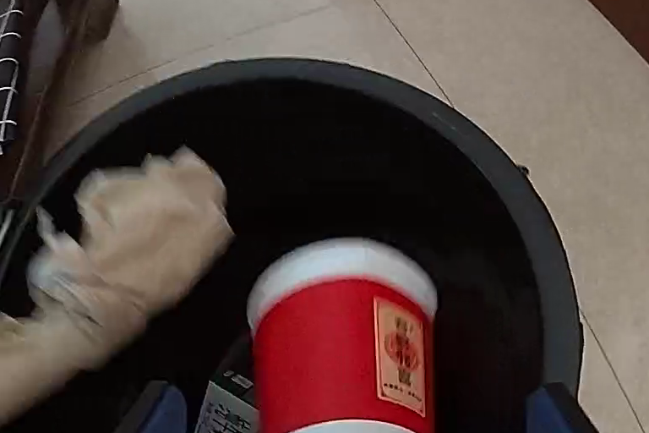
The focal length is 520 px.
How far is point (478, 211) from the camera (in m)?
0.22
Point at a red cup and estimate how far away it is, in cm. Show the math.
Position in the image: (341, 313)
Edges: (255, 379), (433, 379)
Apparent span = 433 − 255 = 178 px
Physical span ≈ 6.3 cm
Depth = focal length × physical span ÷ apparent span = 520 × 6.3 ÷ 178 = 18.4 cm
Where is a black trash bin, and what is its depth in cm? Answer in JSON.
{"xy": [318, 149], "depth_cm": 26.8}
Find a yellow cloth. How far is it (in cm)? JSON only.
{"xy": [154, 225], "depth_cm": 18.9}
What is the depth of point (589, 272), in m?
0.44
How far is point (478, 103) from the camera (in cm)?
52.6
